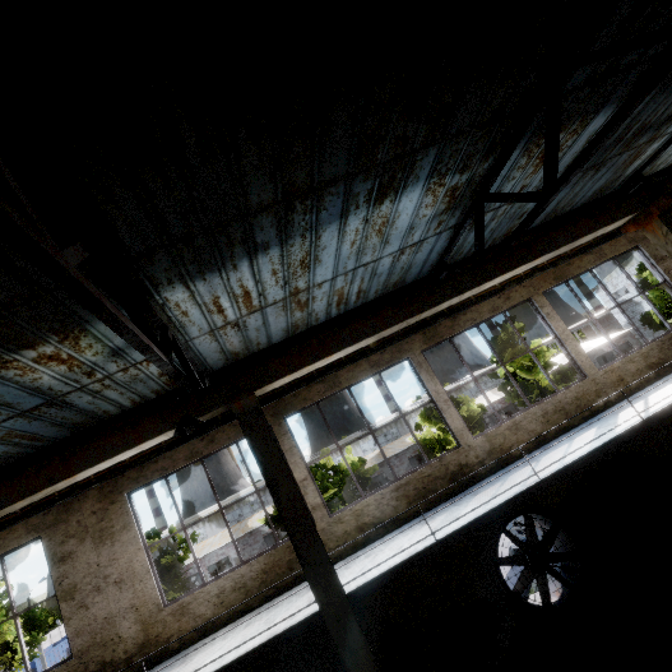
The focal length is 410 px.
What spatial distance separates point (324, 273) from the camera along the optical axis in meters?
8.68

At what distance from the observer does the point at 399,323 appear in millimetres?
8062

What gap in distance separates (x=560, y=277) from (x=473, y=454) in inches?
235

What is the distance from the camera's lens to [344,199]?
6.69m

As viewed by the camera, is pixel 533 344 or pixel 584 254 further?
pixel 533 344

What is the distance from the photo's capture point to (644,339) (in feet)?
39.4

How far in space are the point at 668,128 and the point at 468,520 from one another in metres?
11.2

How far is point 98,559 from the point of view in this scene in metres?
8.79

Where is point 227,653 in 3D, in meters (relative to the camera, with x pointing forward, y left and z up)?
(6.44, 1.77, -5.15)

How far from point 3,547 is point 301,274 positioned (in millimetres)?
9067

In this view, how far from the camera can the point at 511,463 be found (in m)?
10.4

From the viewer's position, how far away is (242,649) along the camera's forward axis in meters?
6.66

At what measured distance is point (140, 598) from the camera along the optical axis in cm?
862

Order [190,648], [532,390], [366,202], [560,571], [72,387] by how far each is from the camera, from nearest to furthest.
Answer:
[366,202]
[72,387]
[190,648]
[560,571]
[532,390]

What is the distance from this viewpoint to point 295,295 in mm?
8900

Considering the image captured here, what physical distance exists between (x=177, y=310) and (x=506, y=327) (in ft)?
86.7

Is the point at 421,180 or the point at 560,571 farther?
the point at 560,571

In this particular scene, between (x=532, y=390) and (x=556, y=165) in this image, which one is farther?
(x=532, y=390)

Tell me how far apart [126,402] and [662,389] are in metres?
12.9

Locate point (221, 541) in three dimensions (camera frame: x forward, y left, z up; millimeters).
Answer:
(29552, 8554, -15218)

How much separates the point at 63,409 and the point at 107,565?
145 inches

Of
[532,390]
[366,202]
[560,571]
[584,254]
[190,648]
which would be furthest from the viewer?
[532,390]

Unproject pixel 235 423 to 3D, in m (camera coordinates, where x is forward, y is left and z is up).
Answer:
(10.08, 2.55, -2.21)
